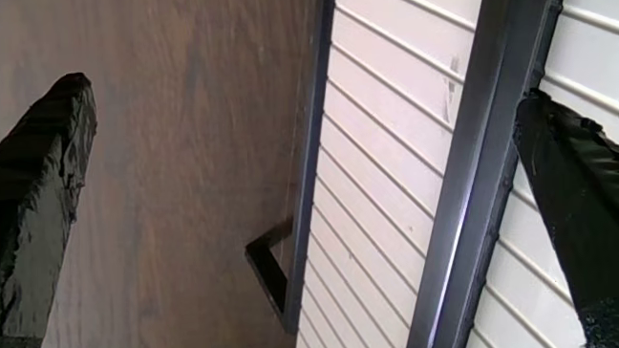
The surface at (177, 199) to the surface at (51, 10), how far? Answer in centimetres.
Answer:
approx. 18.0 centimetres
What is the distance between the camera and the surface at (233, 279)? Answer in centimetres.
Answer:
approx. 56.5 centimetres
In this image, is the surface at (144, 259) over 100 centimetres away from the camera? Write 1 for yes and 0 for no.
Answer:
0
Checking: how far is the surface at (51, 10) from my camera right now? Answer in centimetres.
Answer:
approx. 38.7 centimetres
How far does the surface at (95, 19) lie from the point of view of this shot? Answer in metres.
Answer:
approx. 0.402 metres
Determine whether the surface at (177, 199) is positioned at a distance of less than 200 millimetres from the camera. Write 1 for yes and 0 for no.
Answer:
0
